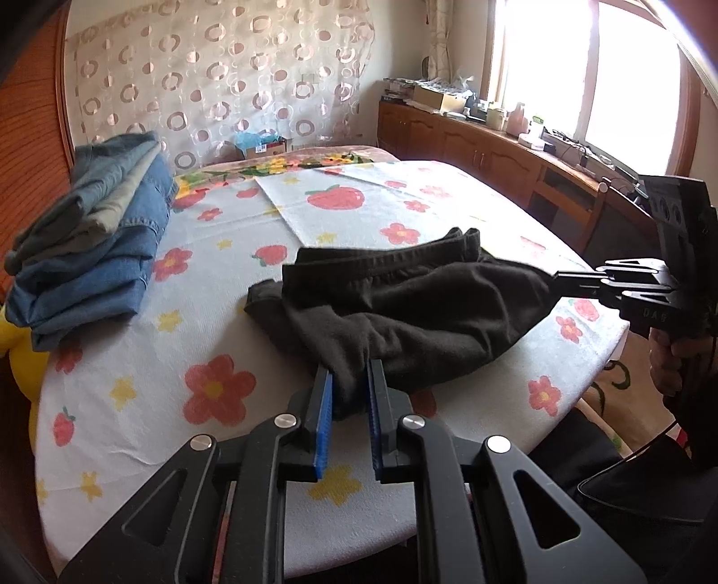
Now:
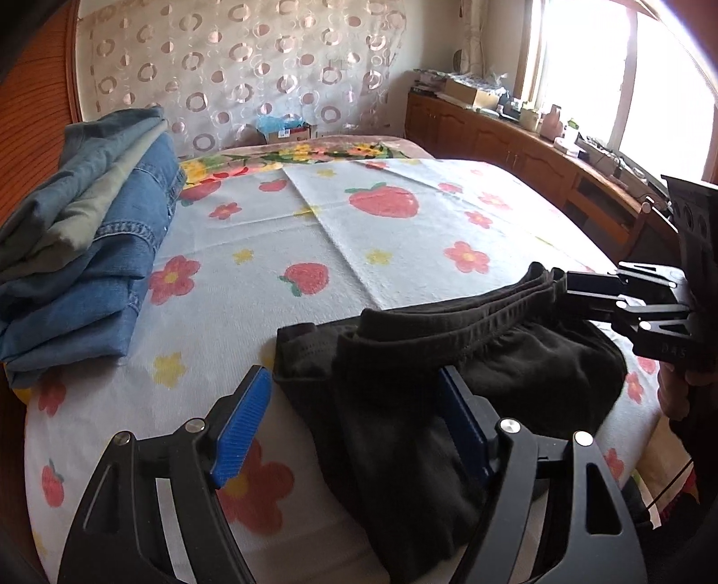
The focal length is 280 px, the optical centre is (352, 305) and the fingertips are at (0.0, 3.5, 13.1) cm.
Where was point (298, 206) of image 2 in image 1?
[266, 207]
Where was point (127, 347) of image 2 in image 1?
[137, 309]
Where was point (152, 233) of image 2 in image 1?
[158, 226]
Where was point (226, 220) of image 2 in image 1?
[211, 220]
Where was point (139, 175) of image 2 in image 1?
[146, 185]
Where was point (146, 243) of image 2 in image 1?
[154, 233]
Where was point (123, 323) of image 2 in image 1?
[136, 291]
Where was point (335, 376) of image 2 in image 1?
[284, 294]
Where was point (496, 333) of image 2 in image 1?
[401, 265]
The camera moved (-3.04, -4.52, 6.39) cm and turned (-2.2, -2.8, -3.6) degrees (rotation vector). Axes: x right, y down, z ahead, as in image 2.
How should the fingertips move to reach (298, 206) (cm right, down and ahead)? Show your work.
Same point in image 1: (266, 207)
Lens distortion: too large to triangulate
Depth by eye: about 27.7 cm
Right of the camera: about -5.6 cm
Down from the camera: about -10.4 cm
Offset = (right, down, depth) - fingertips = (-5.6, -10.4, 27.7) - (0.0, 3.5, 13.1) = (-5.6, -13.9, 14.6) cm
If I closed now, would that point be between the fingertips? no
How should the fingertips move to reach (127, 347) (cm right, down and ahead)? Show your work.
Same point in image 1: (137, 309)
Lens distortion: too large to triangulate
Depth by eye: about 14.2 cm
Right of the camera: about -15.2 cm
Down from the camera: about 2.8 cm
Offset = (right, down, depth) - fingertips = (-15.2, 2.8, 14.2) - (0.0, 3.5, 13.1) = (-15.2, -0.7, 1.1) cm
If I closed now, would that point be between the fingertips? no
